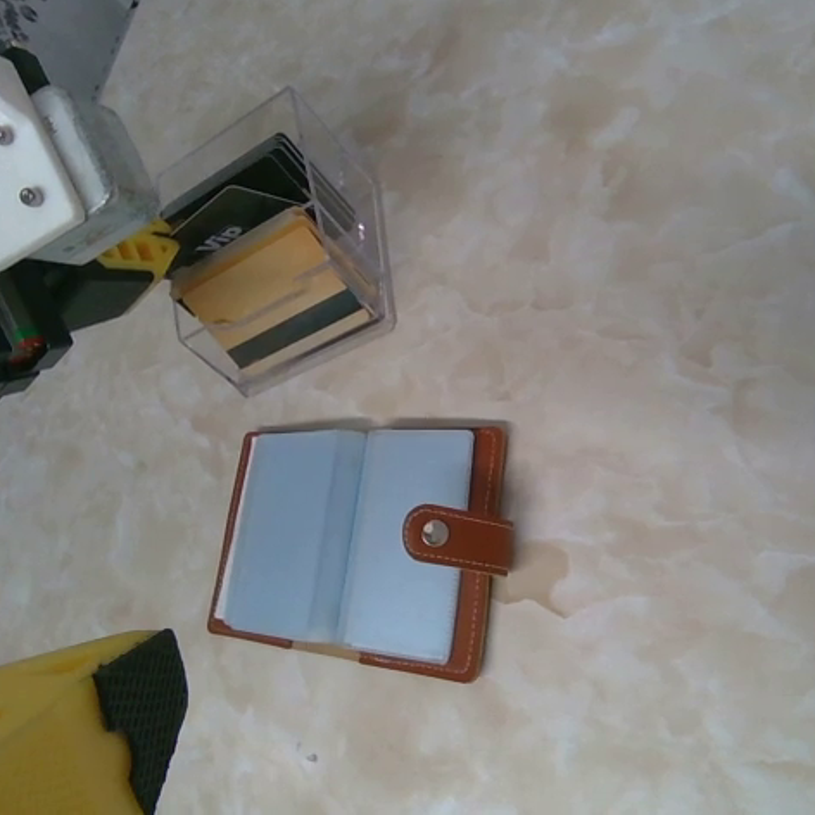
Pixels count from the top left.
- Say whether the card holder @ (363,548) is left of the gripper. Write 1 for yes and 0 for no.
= 1
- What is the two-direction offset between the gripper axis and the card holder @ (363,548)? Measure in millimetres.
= 64 to the left; 112 down
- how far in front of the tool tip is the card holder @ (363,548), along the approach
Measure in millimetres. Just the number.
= 173
